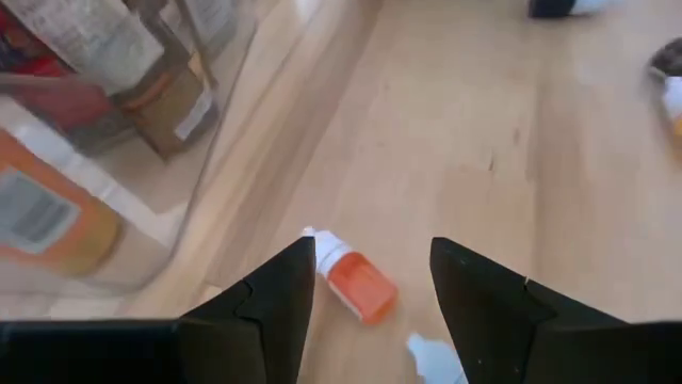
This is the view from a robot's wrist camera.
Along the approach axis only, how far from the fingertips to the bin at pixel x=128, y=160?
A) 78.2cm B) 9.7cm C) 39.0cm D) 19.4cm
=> B
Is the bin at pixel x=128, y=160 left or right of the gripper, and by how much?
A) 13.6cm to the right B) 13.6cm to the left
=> B
